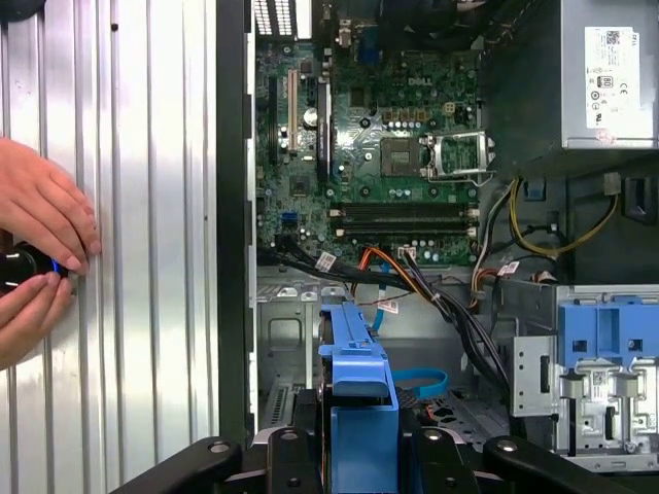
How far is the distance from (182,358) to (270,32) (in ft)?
1.199

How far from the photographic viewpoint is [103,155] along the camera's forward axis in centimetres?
45.5

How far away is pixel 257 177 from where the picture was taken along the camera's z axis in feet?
1.433

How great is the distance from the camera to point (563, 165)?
37.3cm

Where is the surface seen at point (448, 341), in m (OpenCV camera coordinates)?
(0.139, 0.103, 0.468)

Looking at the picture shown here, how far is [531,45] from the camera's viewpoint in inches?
13.84

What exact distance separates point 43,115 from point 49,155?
0.149 ft

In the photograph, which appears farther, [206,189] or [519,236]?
[206,189]

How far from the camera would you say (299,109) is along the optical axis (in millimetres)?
438

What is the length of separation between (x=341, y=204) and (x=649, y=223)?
0.865 feet

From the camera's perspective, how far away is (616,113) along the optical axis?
12.22 inches

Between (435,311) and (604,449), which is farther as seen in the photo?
(435,311)

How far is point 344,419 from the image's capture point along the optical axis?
5.03 inches

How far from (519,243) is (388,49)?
23.7 centimetres

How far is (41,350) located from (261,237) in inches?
10.97

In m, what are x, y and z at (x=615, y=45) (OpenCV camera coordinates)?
(0.221, -0.158, 0.311)

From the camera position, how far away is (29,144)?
1.481ft

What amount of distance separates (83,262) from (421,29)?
0.415m

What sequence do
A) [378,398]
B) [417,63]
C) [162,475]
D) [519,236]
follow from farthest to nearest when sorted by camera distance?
[417,63]
[519,236]
[378,398]
[162,475]

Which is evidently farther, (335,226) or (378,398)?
(335,226)

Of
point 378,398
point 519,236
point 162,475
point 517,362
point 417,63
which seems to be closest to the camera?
point 162,475

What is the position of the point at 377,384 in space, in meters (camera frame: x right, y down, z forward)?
(0.016, 0.042, 0.129)

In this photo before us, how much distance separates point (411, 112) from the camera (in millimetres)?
446
